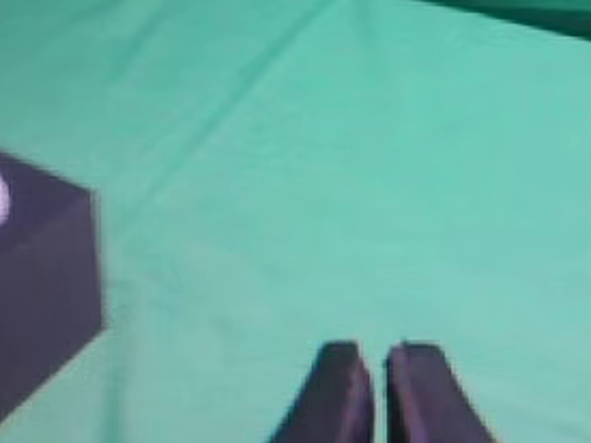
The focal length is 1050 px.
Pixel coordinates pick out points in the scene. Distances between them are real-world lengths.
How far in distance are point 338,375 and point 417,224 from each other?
47.5 centimetres

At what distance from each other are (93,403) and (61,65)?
296 millimetres

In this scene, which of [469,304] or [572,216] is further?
[572,216]

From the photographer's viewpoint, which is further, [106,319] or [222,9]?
[222,9]

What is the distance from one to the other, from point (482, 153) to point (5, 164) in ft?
0.95

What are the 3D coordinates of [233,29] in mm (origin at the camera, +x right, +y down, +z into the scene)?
(-45, -137, 746)

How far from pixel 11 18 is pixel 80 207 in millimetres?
347

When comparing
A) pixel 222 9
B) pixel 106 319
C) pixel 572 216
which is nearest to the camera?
pixel 106 319

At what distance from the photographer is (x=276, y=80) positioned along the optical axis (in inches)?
27.27

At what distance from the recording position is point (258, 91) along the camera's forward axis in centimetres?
68.3

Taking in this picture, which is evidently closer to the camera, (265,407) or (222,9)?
(265,407)

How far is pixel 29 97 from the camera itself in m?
0.67

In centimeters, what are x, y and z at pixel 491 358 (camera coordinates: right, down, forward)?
(9.3, 6.4, 50.2)

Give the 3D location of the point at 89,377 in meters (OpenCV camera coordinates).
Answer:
(-0.091, 0.068, 0.489)

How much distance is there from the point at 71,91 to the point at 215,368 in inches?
10.24

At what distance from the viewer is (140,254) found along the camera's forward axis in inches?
21.82

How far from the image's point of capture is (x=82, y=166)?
614 mm

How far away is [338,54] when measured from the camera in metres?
0.72

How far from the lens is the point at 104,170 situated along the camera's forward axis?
0.61 meters

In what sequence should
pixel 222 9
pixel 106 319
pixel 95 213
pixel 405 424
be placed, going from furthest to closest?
pixel 222 9 → pixel 106 319 → pixel 95 213 → pixel 405 424

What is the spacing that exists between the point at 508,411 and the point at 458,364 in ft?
0.11

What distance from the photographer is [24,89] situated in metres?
0.68

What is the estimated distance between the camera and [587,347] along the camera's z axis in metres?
0.51
